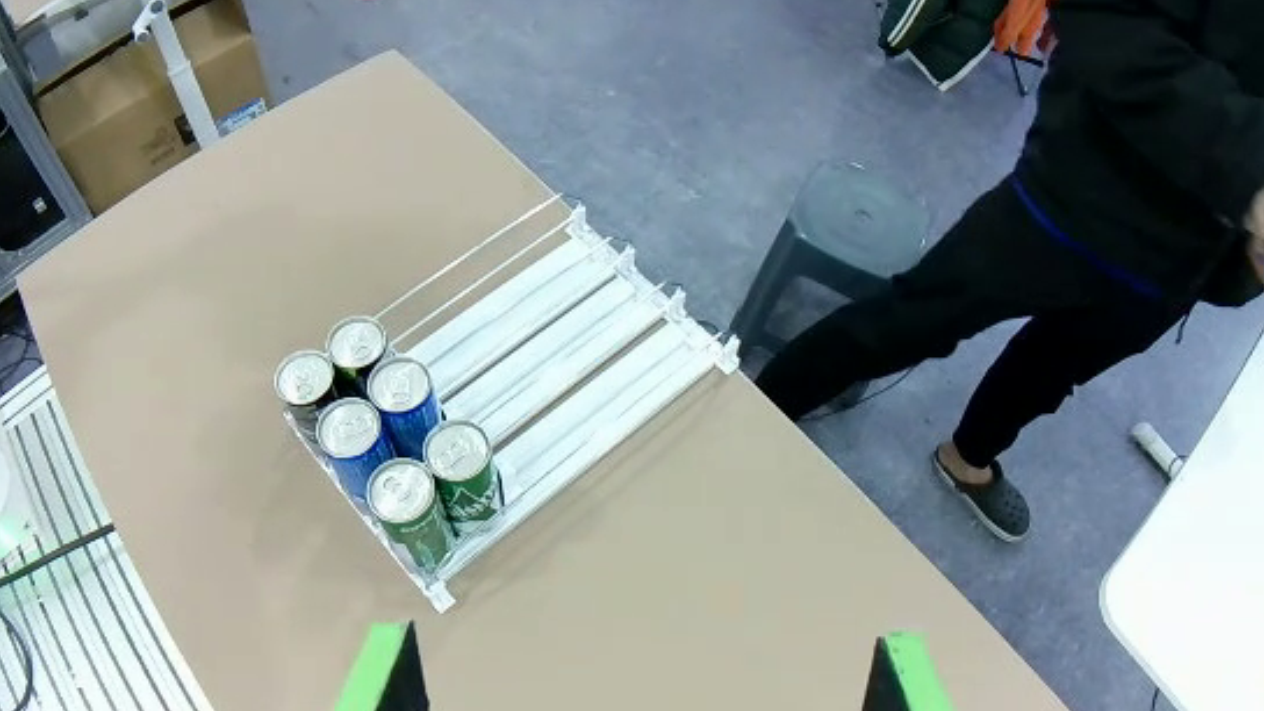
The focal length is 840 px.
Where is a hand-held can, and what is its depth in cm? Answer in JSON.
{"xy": [403, 489], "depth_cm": 60.3}
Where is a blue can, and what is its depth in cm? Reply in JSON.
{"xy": [349, 431], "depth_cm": 62.2}
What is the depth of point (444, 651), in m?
0.688
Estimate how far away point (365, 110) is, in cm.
97.8
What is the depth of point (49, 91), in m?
1.681
